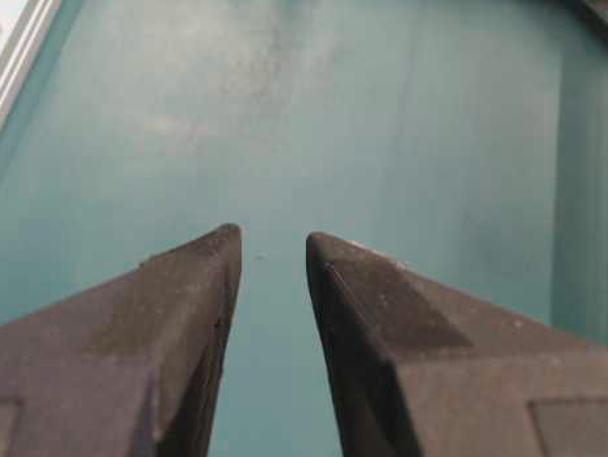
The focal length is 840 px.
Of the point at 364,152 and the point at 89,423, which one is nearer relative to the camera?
the point at 89,423

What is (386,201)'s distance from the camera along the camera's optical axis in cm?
33.0

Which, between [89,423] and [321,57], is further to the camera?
[321,57]

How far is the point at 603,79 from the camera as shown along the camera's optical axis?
374 mm

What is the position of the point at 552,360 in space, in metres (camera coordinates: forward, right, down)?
(0.082, 0.024, 0.013)

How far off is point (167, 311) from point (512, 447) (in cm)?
4.3

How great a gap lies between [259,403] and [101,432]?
0.217 m

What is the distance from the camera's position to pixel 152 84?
0.345 metres

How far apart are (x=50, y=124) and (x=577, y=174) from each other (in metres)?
0.214

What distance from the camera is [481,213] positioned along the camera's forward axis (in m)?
0.332

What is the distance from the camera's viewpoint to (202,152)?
13.06 inches

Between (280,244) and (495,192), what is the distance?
90mm

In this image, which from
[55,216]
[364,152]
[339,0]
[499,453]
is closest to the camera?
[499,453]

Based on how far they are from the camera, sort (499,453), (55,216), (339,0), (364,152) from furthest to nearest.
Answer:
(339,0)
(364,152)
(55,216)
(499,453)

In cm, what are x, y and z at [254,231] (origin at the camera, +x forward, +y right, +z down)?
(31.6, -1.9, 0.1)

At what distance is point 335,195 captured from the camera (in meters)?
0.329

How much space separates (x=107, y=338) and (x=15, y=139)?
0.259 meters

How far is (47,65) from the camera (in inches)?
13.55

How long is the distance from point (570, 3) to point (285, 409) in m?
0.239

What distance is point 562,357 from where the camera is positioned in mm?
83

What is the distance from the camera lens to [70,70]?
0.344 meters

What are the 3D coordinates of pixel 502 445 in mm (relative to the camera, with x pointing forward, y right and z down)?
(72, 17, 18)
